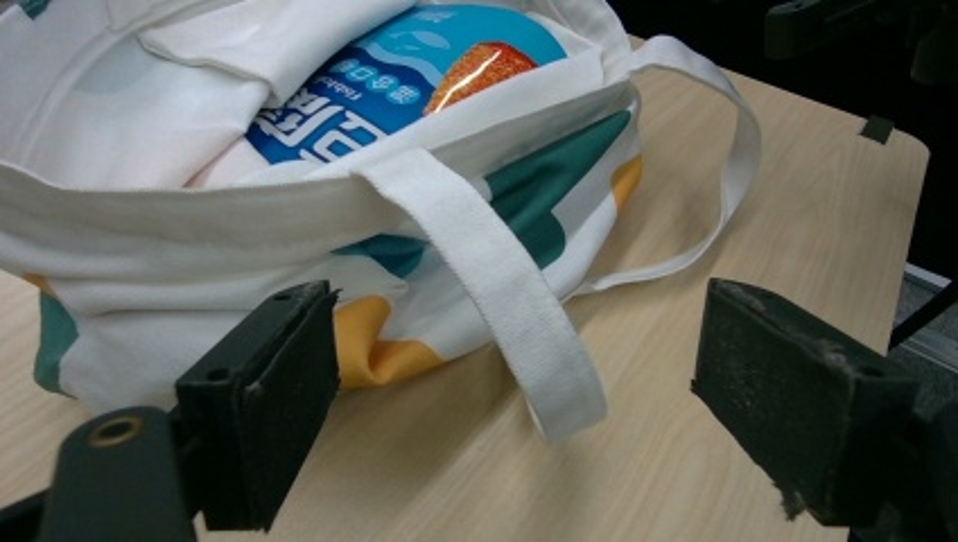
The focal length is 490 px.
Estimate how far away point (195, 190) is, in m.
0.140
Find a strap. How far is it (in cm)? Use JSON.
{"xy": [480, 249], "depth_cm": 14.1}
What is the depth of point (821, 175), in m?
0.380
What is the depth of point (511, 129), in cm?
20.9
